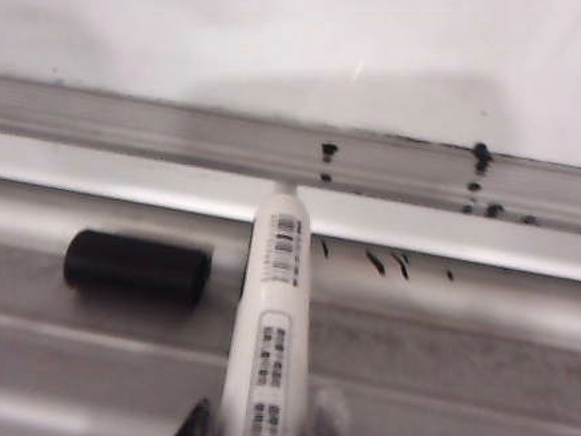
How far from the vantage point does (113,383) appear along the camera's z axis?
131mm

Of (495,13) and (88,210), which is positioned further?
(88,210)

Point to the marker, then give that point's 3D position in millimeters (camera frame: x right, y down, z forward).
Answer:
(267,379), at (-4, 26, 101)

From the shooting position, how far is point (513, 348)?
147 mm

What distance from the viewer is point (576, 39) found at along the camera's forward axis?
0.413 feet

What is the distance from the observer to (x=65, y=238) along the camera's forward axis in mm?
163

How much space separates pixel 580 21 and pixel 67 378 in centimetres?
13.1

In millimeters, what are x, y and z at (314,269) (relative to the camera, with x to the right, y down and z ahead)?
(6, 14, 160)

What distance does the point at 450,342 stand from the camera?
0.482 ft

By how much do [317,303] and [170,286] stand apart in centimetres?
3.6

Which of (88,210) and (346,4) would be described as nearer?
(346,4)

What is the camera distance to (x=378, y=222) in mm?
159

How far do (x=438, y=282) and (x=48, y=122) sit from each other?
0.110 m

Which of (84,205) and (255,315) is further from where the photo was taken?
(84,205)

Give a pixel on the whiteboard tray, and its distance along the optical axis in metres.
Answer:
(515, 339), 0.149 metres

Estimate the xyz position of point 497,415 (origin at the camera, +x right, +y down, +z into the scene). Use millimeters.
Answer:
(45, 42, 132)

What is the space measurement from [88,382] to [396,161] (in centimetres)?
8.6

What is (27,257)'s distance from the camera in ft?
0.523

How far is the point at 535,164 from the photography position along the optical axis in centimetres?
14.4
